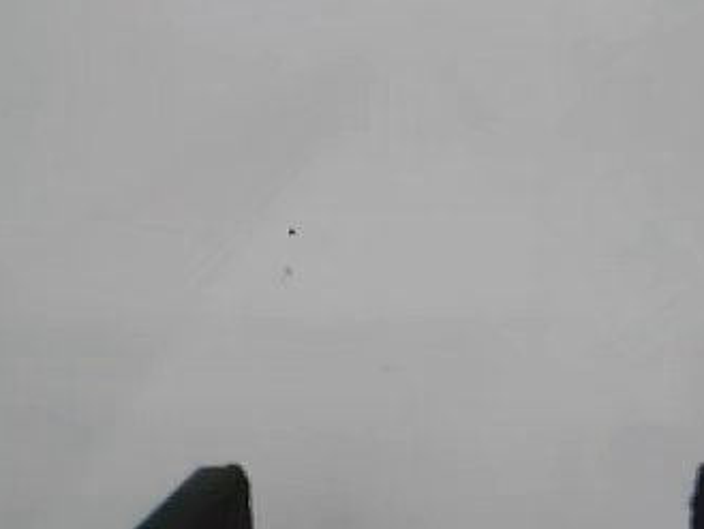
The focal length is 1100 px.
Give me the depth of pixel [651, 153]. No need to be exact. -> Roughly 0.43 m from the viewpoint.
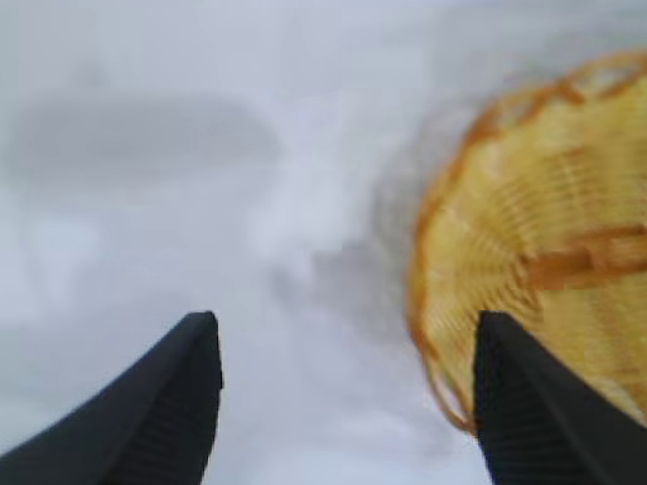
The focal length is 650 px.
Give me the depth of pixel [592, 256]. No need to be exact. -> Roughly 0.21 m from the viewpoint.
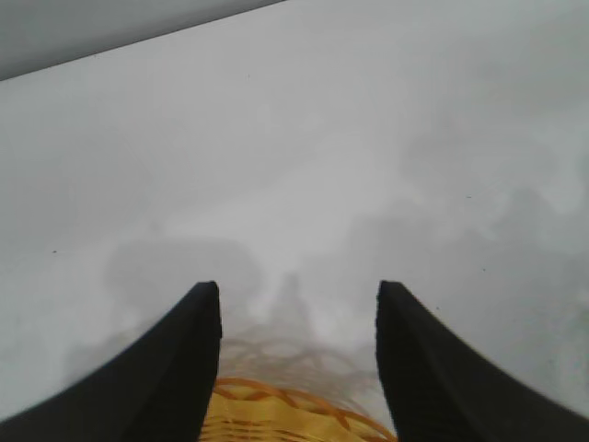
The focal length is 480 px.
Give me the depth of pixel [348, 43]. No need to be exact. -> Roughly 0.32 m from the viewpoint.
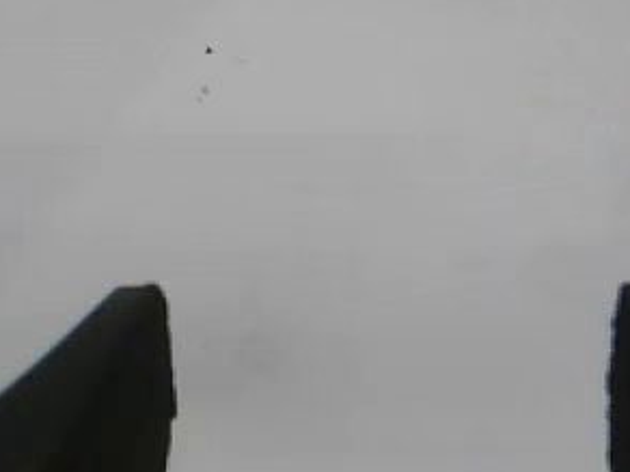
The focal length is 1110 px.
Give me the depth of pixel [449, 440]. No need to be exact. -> Roughly 0.34 m from the viewpoint.
